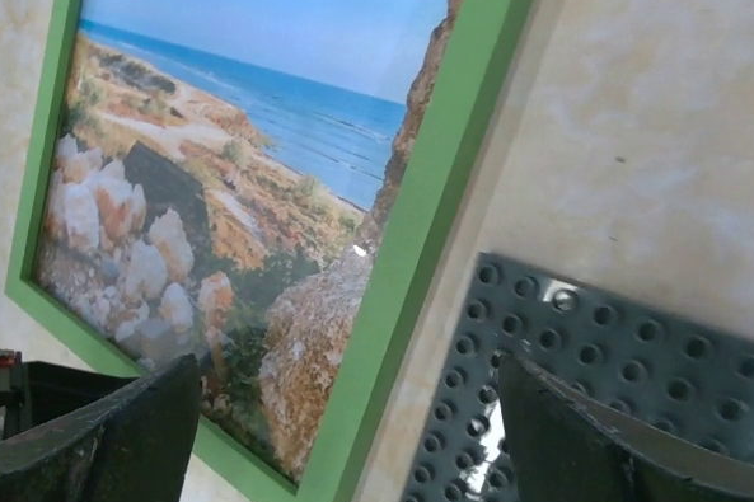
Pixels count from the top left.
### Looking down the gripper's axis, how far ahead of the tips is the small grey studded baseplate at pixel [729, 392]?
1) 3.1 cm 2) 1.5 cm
2

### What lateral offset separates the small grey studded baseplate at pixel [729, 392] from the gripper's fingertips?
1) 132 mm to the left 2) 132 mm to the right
2

